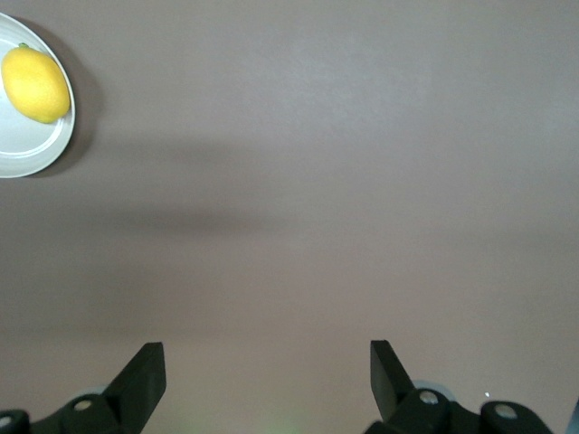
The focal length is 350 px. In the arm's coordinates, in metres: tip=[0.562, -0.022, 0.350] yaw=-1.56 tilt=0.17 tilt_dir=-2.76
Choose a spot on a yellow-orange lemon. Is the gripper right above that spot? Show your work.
Yellow-orange lemon: pixel (35, 83)
Spot straight below the gripper: (266, 192)
Offset right in the picture ~ -0.259 m
Offset up in the picture ~ 0.146 m
Picture right, in the arm's axes = (cos(yaw), sin(yaw)) = (cos(-1.56), sin(-1.56)) = (0.011, -1.000)
Picture up, in the arm's axes = (-sin(yaw), cos(yaw)) = (1.000, 0.011)
Move = offset right * picture right + offset up * picture up = -0.259 * (0.011, -1.000) + 0.146 * (1.000, 0.011) = (0.143, 0.261) m
Goal = tip + move = (0.562, -0.022) + (0.143, 0.261) = (0.705, 0.239) m
Length of the move = sqrt(0.143**2 + 0.261**2) = 0.298 m
Lined up (within 0.02 m)? 0.298 >= 0.02, so no
